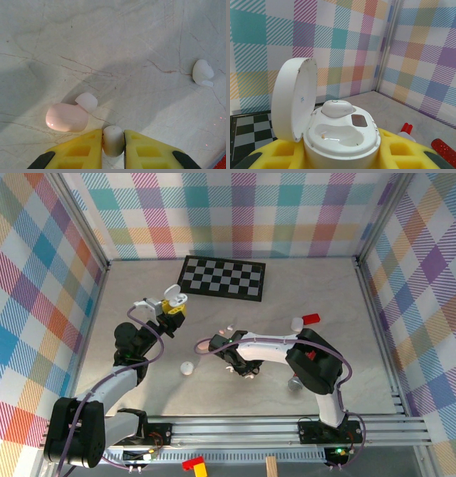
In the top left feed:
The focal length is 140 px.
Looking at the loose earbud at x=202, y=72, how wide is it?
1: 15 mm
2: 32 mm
1
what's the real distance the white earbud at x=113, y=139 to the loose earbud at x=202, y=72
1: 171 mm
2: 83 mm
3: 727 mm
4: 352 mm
2
